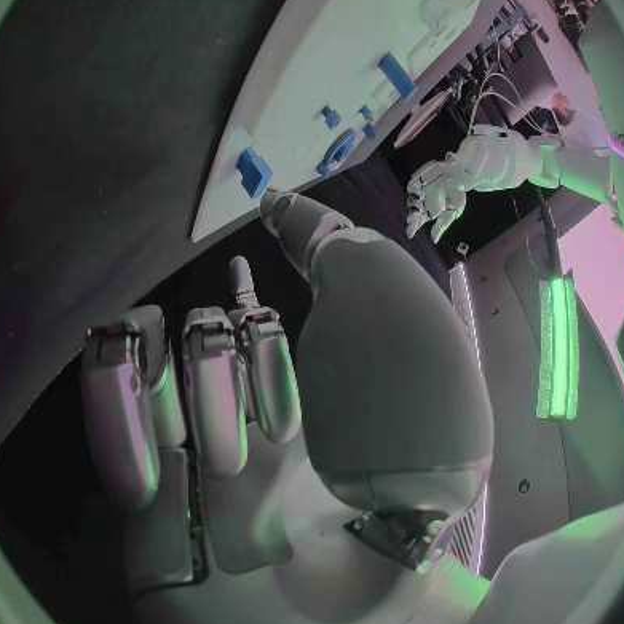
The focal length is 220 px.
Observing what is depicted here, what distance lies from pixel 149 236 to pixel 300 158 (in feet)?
0.615

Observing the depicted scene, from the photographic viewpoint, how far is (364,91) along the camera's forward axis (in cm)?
18.2

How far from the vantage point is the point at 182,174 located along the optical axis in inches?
4.74

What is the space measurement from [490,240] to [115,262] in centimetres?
377.7

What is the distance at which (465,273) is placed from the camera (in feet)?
8.852

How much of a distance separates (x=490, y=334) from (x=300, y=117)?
8.080ft

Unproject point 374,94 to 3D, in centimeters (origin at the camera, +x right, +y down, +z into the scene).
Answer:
(8.1, -21.7, 21.0)

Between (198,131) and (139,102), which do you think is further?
(198,131)

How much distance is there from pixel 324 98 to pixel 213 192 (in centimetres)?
11.3

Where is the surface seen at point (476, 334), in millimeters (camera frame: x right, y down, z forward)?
(1766, 230, 1945)

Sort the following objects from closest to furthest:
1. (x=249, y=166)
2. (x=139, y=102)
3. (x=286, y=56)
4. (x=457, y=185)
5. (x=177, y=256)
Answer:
(x=139, y=102)
(x=286, y=56)
(x=249, y=166)
(x=177, y=256)
(x=457, y=185)

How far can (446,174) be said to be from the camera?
335mm

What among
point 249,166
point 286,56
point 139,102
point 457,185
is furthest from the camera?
point 457,185

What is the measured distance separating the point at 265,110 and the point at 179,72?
56mm

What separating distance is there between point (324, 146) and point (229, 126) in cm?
18.5

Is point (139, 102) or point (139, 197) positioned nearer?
point (139, 102)

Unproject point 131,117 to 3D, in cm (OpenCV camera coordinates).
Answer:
(-8.1, -6.8, 5.9)

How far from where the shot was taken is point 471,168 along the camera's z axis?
0.962 feet

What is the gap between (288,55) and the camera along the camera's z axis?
79 millimetres

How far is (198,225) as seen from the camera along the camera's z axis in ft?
0.604

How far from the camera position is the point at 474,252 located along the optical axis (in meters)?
2.738

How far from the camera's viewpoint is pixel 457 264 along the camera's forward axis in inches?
117.49

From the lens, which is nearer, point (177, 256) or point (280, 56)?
point (280, 56)
